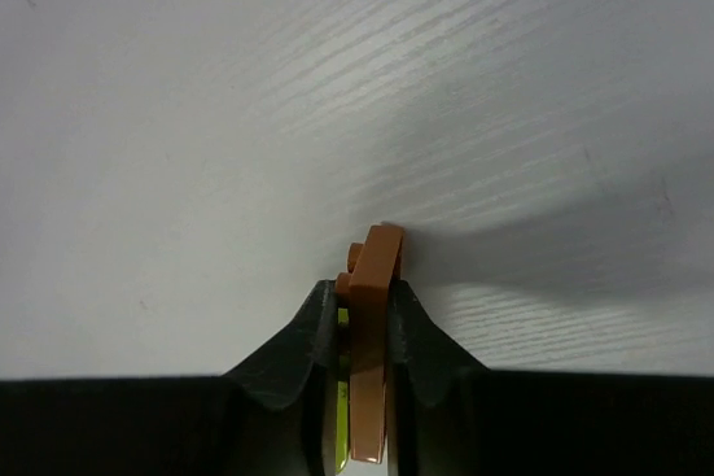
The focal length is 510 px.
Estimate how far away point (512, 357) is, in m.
0.14
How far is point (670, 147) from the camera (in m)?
0.10
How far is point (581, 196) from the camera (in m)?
0.12
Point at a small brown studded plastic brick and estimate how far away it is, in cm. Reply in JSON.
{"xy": [373, 262], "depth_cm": 13.2}
